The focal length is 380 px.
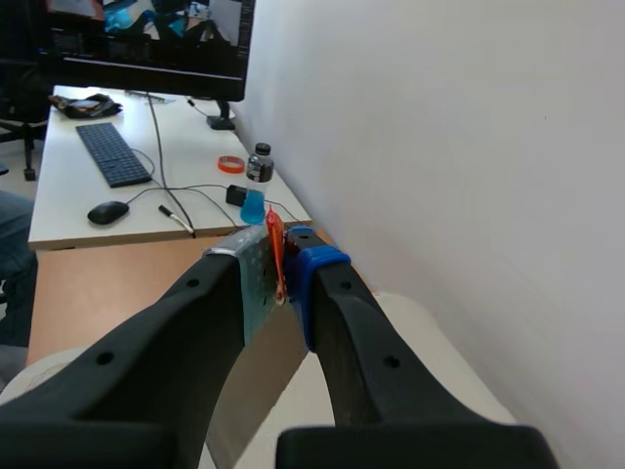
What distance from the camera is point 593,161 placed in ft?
1.611

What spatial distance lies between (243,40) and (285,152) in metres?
0.379

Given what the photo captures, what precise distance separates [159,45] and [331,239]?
0.786 meters

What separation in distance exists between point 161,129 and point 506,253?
1238 millimetres

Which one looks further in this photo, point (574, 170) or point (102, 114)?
point (102, 114)

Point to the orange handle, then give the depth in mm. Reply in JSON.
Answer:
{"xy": [276, 257], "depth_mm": 125}

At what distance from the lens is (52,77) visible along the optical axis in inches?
42.55

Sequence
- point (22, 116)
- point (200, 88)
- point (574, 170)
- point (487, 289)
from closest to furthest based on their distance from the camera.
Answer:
point (574, 170)
point (487, 289)
point (200, 88)
point (22, 116)

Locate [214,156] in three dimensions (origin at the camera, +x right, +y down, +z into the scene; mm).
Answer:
(-357, -258, 1306)

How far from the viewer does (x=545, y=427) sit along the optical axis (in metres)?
0.576

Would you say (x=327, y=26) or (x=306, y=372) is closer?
(x=306, y=372)

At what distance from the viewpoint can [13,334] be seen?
120.4 cm

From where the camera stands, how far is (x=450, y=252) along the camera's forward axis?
0.713m

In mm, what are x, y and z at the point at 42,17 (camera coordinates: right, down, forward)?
(-734, -572, 1003)

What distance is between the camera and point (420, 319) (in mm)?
581

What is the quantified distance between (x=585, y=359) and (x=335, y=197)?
0.670 meters

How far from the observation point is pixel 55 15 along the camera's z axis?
101.0cm

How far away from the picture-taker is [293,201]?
118.3cm
